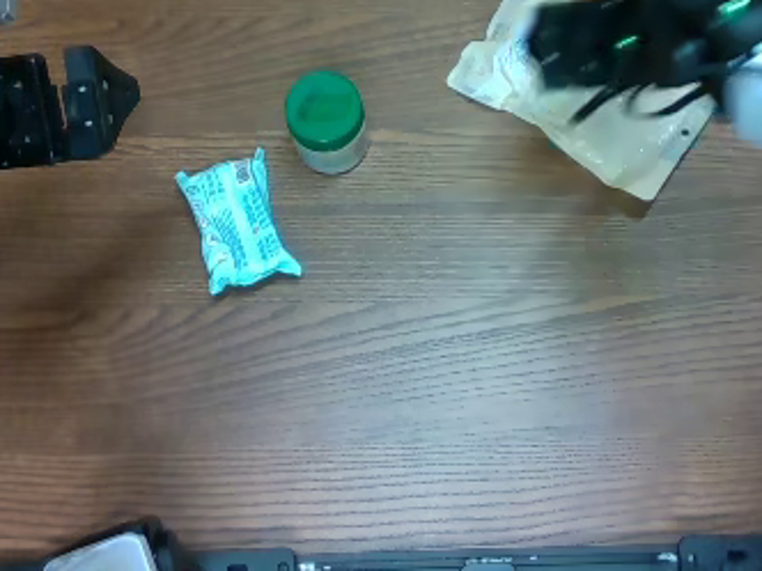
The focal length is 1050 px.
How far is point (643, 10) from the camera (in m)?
0.71
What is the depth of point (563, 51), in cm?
77.0
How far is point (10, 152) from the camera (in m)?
0.62
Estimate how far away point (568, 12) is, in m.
0.75
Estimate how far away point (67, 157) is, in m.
0.63
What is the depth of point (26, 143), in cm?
61.8
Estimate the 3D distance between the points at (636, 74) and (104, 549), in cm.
46.6
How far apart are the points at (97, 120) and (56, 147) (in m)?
0.03
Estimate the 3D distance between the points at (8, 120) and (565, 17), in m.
0.38
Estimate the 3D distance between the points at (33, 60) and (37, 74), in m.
0.008
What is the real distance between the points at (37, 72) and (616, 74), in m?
0.39
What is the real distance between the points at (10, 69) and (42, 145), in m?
0.05
